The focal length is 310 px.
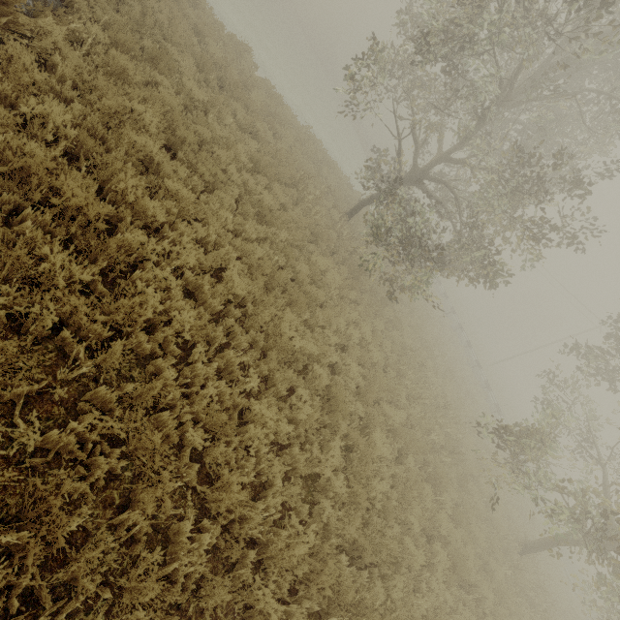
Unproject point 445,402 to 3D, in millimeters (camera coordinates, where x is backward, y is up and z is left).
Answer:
(-13469, -4020, -5872)

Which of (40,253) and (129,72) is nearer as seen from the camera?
(40,253)

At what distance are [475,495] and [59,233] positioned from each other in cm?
1473

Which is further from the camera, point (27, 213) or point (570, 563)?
point (570, 563)

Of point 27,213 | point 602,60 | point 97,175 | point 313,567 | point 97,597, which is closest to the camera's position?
point 97,597

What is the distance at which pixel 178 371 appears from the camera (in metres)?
4.67

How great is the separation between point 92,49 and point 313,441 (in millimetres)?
8972

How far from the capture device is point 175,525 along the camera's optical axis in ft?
11.6

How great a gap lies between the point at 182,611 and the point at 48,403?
2665 mm

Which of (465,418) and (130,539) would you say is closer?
(130,539)

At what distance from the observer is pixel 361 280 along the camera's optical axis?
12.7 metres

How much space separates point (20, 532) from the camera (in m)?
2.65

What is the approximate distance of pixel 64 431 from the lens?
3186 millimetres

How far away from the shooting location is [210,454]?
424cm

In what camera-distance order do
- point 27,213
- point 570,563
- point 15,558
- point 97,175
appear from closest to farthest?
point 15,558, point 27,213, point 97,175, point 570,563

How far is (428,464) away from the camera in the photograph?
10008mm

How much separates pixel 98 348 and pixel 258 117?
35.7 ft

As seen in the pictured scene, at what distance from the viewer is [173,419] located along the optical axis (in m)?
4.23

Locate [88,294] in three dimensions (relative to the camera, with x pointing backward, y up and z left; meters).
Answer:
(-4.14, 0.21, 2.96)

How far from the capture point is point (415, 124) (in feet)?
35.0

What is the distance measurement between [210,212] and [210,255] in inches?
56.1

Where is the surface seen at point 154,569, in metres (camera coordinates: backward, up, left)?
(-3.12, -2.61, 1.57)
